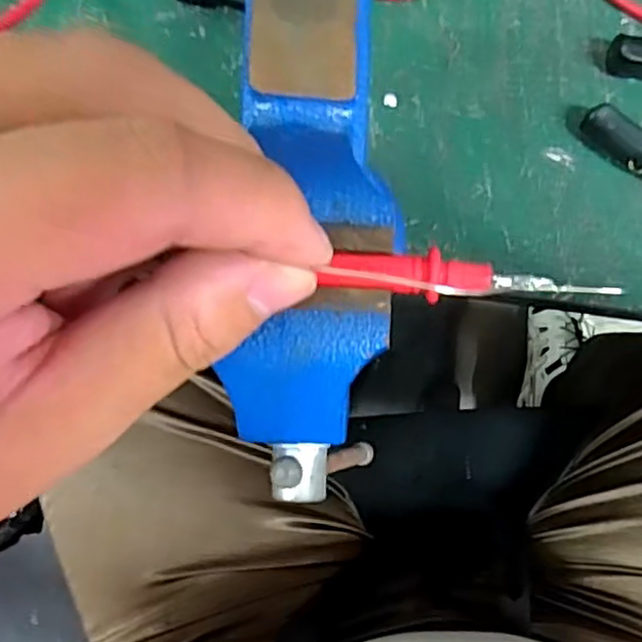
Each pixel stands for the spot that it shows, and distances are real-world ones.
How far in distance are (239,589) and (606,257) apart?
32.0 centimetres

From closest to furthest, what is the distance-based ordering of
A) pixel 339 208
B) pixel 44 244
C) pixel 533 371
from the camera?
pixel 44 244 < pixel 339 208 < pixel 533 371

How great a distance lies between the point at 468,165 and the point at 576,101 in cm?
4.9

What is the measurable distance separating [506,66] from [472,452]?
378mm

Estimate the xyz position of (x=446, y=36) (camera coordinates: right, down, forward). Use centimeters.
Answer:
(5.0, -10.6, 27.7)

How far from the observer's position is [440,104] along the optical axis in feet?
0.901

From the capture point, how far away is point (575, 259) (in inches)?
10.27

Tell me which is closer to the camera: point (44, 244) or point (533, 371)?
point (44, 244)

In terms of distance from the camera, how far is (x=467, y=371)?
3.304 ft

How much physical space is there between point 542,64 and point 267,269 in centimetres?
18.4

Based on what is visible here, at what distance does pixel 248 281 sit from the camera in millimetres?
142

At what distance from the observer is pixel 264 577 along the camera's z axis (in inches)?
17.96

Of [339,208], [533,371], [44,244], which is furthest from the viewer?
[533,371]

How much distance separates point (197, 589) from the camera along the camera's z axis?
0.440 meters

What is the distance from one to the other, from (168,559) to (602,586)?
304mm

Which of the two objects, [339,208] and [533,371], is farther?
[533,371]

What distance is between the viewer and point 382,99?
27.5cm

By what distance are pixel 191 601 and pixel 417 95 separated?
1.093 feet

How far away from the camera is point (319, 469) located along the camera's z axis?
0.199m

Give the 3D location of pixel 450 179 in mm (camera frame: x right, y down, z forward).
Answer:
(51, -52, 270)

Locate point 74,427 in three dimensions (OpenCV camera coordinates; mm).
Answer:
(-45, 21, 139)

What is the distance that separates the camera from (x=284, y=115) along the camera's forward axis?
20.3 centimetres
